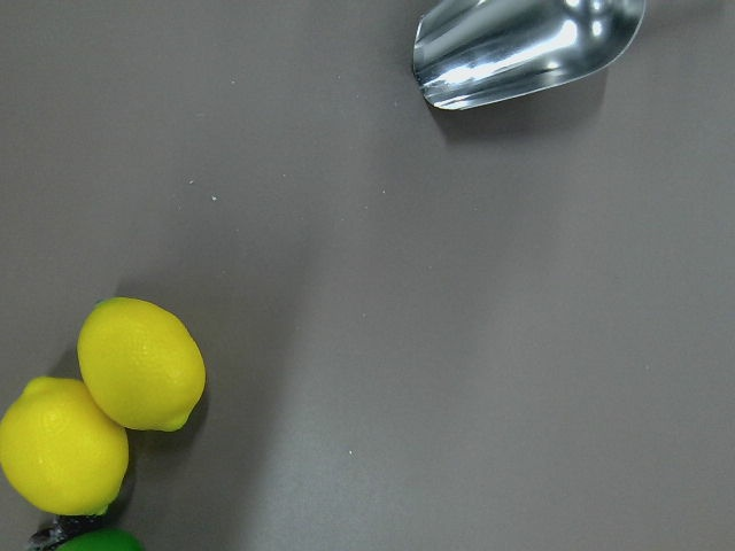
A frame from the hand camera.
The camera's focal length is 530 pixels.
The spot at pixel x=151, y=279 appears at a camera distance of 37.3cm.
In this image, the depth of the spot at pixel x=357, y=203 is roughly 37.6cm.
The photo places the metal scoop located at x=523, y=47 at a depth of 35.9cm.
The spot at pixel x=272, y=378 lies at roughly 37.2cm from the camera.
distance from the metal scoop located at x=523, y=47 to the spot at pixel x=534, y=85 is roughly 3.0cm
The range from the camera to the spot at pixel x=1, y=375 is 37.0cm.
